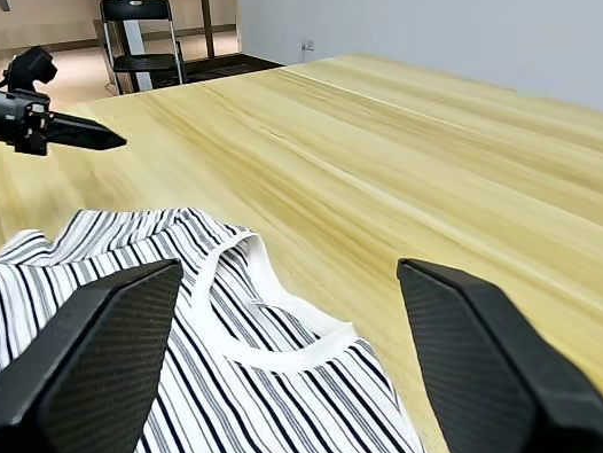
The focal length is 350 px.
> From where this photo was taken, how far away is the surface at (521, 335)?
0.061 m
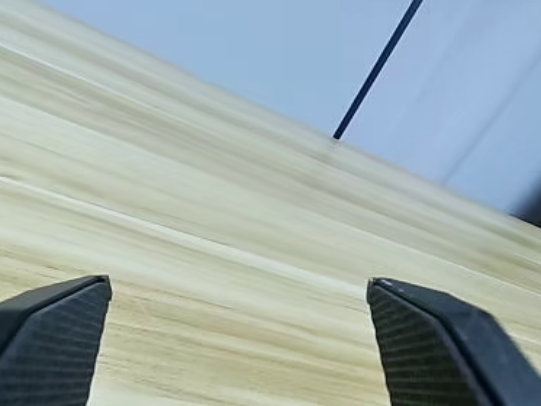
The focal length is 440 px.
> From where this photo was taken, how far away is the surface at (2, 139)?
0.317 m
